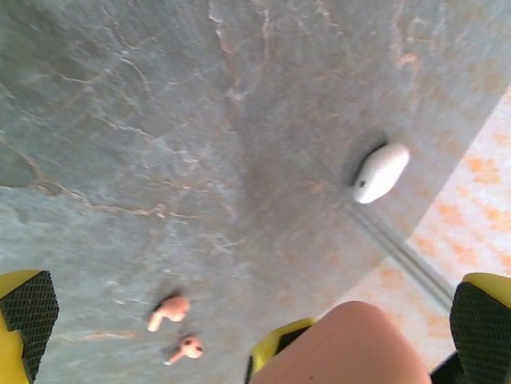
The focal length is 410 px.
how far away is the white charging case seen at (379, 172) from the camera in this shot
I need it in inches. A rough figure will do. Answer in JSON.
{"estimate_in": 13}
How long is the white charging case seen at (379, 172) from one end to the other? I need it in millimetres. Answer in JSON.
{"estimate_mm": 61}
